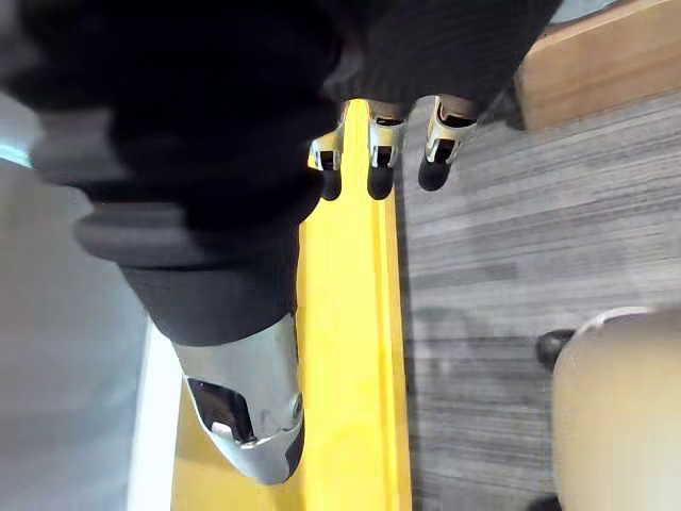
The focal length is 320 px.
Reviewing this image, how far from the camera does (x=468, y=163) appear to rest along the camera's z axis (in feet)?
2.113

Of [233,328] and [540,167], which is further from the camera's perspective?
[540,167]

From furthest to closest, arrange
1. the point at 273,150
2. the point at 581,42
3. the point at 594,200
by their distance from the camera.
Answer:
the point at 594,200 > the point at 581,42 > the point at 273,150

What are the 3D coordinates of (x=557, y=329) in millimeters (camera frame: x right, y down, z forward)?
(358, 101, 513)

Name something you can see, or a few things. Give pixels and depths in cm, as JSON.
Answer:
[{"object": "grey plank floor", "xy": [511, 277], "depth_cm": 56.4}]

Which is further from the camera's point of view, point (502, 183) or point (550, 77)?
point (502, 183)

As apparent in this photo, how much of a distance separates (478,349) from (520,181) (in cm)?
31.5

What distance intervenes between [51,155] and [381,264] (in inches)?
21.32

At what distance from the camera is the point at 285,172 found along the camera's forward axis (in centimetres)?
5.9

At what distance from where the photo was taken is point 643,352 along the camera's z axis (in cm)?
10.1

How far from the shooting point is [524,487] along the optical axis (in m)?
0.497

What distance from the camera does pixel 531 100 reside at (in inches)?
20.69

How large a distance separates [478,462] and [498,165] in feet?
1.746

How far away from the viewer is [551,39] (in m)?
0.428

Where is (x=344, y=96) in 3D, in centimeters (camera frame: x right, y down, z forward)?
(0.2, -3.7, 7.0)

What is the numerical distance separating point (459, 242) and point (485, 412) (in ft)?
1.002

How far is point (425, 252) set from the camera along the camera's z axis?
25.70 inches

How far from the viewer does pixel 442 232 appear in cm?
64.3
